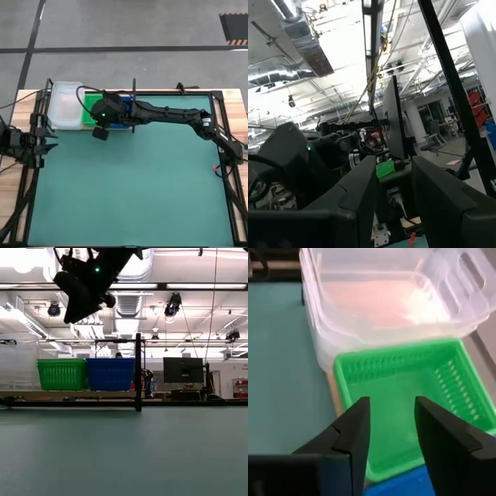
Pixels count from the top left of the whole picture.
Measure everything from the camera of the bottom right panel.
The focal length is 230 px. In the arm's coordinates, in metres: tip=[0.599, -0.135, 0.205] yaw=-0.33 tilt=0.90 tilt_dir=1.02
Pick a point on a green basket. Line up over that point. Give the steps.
Green basket: pixel (412, 386)
Spot straight below the gripper: (345, 462)
Offset right in the picture ≈ 0.075 m
Offset up in the picture ≈ 0.091 m
Picture right, in the arm's axes = (cos(yaw), sin(yaw)) = (cos(-0.33), sin(-0.33)) = (0.946, -0.324)
Picture up, in the arm's axes = (-sin(yaw), cos(yaw)) = (0.324, 0.946)
Move = offset right × picture right + offset up × picture up = 0.075 × (0.946, -0.324) + 0.091 × (0.324, 0.946) = (0.100, 0.062) m
New position = tip + move = (0.599, -0.135) + (0.100, 0.062) = (0.699, -0.073) m
Distance to move = √(0.100² + 0.062²) = 0.118 m
Lined up to begin with (within 0.02 m)? 0.118 ≥ 0.02, so no
